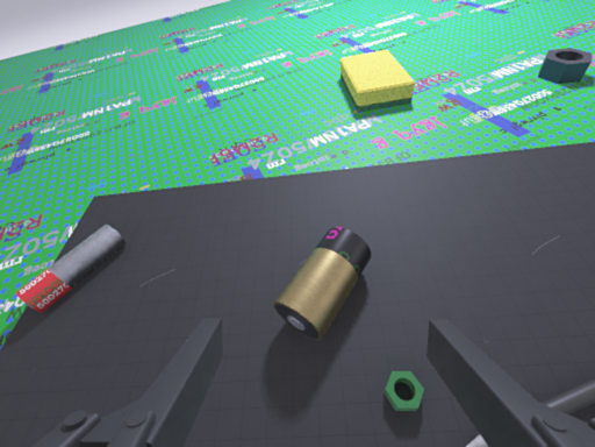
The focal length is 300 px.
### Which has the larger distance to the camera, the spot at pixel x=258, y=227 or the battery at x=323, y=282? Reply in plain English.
In this photo, of the spot at pixel x=258, y=227 and the battery at x=323, y=282, the more distant one is the spot at pixel x=258, y=227.

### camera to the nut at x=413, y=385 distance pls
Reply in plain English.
The distance between the camera and the nut at x=413, y=385 comes out to 14.9 centimeters.

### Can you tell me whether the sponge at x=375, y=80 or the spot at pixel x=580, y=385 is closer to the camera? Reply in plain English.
Of the sponge at x=375, y=80 and the spot at pixel x=580, y=385, the camera is closer to the spot at pixel x=580, y=385.

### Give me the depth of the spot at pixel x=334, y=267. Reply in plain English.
The camera is separated from the spot at pixel x=334, y=267 by 17.0 centimeters.

